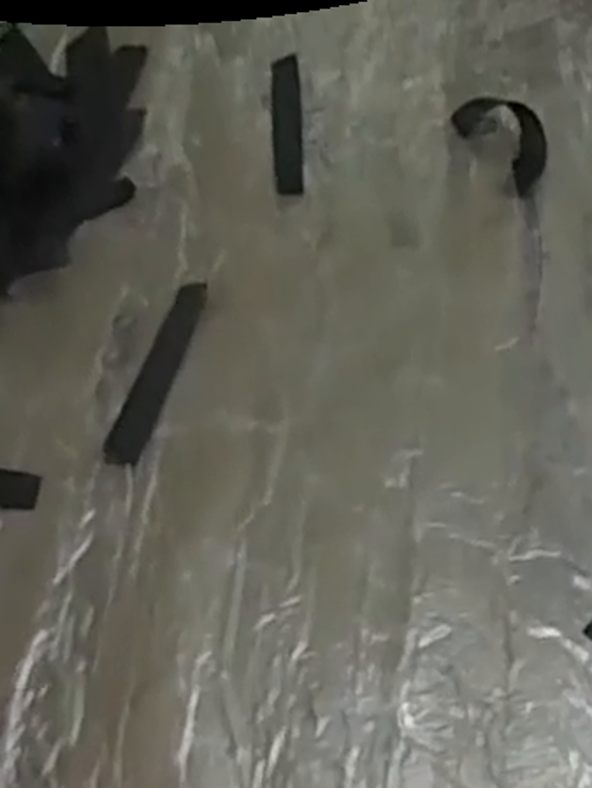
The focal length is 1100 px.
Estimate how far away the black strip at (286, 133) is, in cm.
53.7
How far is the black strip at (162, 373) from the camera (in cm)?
46.0
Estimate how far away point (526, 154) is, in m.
0.526
